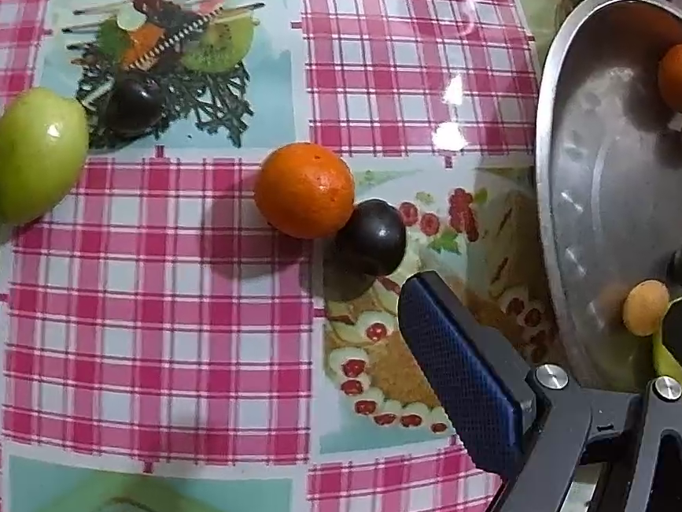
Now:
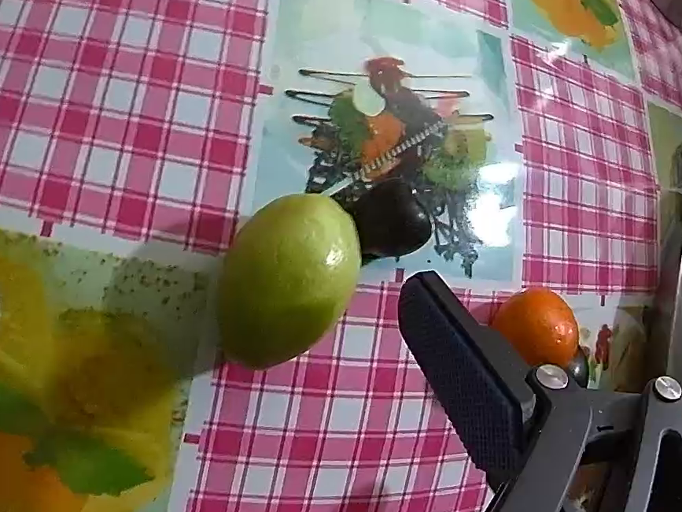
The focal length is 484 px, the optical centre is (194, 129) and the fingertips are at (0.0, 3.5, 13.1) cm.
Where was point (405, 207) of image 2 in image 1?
[127, 89]
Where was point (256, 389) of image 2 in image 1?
[44, 254]
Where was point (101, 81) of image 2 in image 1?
out of view
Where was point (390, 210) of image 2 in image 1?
[115, 93]
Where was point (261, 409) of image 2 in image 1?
[49, 271]
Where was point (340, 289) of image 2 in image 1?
[59, 151]
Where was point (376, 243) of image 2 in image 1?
[115, 123]
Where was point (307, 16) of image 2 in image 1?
out of view
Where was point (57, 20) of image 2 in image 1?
out of view
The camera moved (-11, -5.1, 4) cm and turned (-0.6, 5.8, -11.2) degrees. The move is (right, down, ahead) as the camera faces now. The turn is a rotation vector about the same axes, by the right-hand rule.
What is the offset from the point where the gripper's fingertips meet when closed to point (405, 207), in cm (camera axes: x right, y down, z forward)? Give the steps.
Same point in image 1: (127, 89)
Lens distortion: noticeable, but triangulation still works here
Corrected for the turn = (127, 89) rotated by (0.6, -5.8, 11.2) degrees = (86, 66)
Shift in x = 86 - 405 = -319 px
Pixels from centre = 86 - 194 = -108 px
Depth = (focal length * move right - pixels from centre * move ahead) / shift = (484 * (-11) - (-108) * 4) / (-319) = (-5324 - (-432)) / (-319) = -4892 / (-319) = 15.3 cm
Right of the camera ≈ 7.2 cm
Down from the camera ≈ 2.7 cm
Offset = (right, down, depth) - fingertips = (7.2, 2.7, 15.3) - (0.0, 3.5, 13.1) = (7.2, -0.8, 2.2) cm
Between the fingers? no
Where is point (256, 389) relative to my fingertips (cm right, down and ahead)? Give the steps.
Same point in image 1: (44, 254)
Lens distortion: too large to triangulate
Estimated depth ≈ 14.1 cm
Right of the camera ≈ 2.1 cm
Down from the camera ≈ 8.5 cm
Offset = (right, down, depth) - fingertips = (2.1, 8.5, 14.1) - (0.0, 3.5, 13.1) = (2.1, 5.0, 1.0) cm
Between the fingers? no
